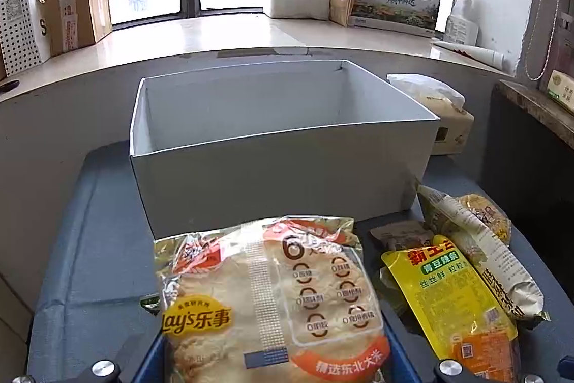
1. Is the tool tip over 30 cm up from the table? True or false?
False
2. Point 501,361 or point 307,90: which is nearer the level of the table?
It's point 501,361.
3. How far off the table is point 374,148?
It's 9.5 cm up.
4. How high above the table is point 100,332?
Its height is 0.0 cm.
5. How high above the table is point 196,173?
Its height is 9.7 cm.
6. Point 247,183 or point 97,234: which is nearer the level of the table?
Point 97,234 is lower.
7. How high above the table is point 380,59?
It's 11.5 cm up.
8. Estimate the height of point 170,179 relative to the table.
Its height is 9.6 cm.
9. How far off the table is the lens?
It's 23.1 cm up.
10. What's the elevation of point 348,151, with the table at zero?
It's 9.5 cm up.
